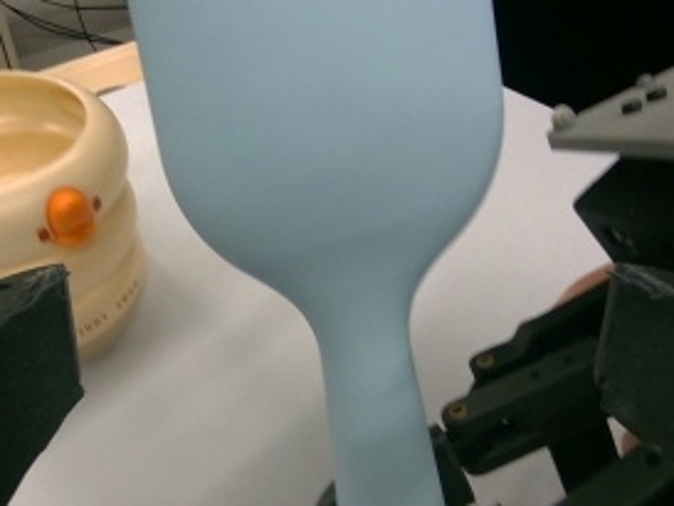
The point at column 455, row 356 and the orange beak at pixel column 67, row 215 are 19.4 centimetres apart.
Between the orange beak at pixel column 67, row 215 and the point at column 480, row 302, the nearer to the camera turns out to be the orange beak at pixel column 67, row 215.
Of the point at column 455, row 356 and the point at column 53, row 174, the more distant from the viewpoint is the point at column 455, row 356.
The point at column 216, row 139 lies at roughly 10.0 centimetres from the camera.
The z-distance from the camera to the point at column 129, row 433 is 22.5 centimetres.
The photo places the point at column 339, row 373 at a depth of 12.0 centimetres.
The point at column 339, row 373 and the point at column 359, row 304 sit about 1.7 centimetres from each other.
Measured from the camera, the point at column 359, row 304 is 11.4 centimetres away.
